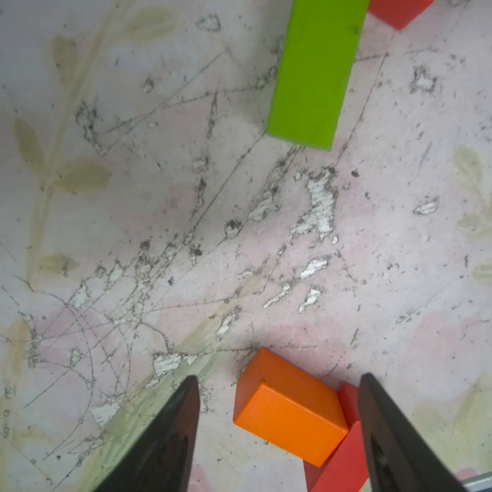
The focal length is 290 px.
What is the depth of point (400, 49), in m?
0.14
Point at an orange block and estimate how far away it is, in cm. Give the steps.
Pixel: (286, 407)
Edge pixels: (239, 380), (344, 437)
Apparent span = sqrt((344 - 239)^2 + (437 - 380)^2) = 119 px
Actual span ≈ 6.6 cm
Depth = focal length * actual span / apparent span = 290 * 6.6 / 119 = 16.1 cm
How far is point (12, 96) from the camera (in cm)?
14.0
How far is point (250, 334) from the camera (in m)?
0.18
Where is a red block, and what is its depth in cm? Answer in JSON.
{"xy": [343, 473], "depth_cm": 17.0}
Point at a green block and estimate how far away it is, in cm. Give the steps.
Pixel: (329, 10)
Edge pixels: (283, 53), (351, 68)
Apparent span = sqrt((351 - 283)^2 + (68 - 53)^2) = 70 px
Actual span ≈ 2.8 cm
Depth = focal length * actual span / apparent span = 290 * 2.8 / 70 = 11.6 cm
